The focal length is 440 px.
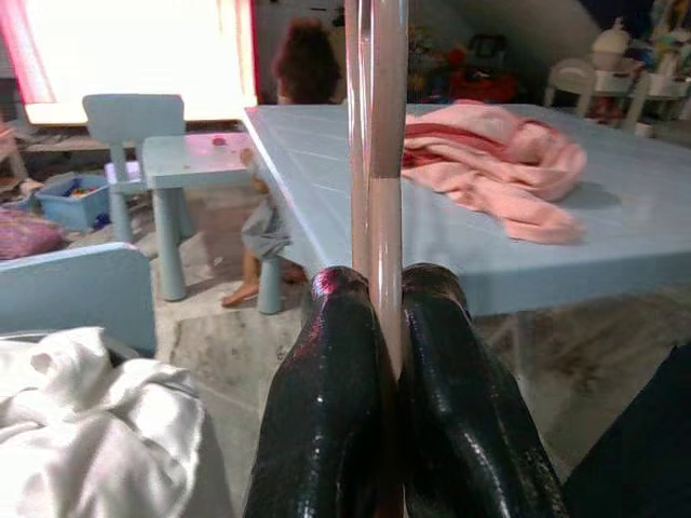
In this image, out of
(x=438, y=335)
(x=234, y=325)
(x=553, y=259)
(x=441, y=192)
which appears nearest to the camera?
(x=438, y=335)

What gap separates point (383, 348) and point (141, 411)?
358 millimetres

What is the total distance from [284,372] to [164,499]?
1.006ft

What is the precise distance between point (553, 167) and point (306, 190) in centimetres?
25.1

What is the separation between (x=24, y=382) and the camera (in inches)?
14.80

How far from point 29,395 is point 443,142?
45.7 cm

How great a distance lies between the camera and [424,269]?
8.4 centimetres

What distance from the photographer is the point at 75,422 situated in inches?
12.64

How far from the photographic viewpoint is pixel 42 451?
0.287 m

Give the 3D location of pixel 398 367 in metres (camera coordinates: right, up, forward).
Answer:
(0.008, -0.018, 0.071)

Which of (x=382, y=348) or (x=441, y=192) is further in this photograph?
(x=441, y=192)

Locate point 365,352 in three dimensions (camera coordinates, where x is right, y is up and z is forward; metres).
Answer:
(0.002, -0.014, 0.065)

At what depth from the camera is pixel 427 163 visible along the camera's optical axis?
0.495 meters

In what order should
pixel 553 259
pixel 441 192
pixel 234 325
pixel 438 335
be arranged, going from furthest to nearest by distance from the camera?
pixel 234 325 > pixel 441 192 > pixel 553 259 > pixel 438 335

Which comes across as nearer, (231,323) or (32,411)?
(32,411)

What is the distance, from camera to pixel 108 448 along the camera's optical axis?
12.19 inches

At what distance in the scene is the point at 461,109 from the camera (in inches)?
19.41

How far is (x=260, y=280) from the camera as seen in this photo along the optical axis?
144.0 centimetres

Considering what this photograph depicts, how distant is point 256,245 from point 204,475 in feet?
3.448

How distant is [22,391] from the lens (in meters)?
0.371

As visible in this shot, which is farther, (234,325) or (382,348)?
(234,325)

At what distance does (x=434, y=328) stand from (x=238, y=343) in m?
1.356

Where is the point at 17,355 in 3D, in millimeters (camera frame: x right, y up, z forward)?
(-312, -93, 412)
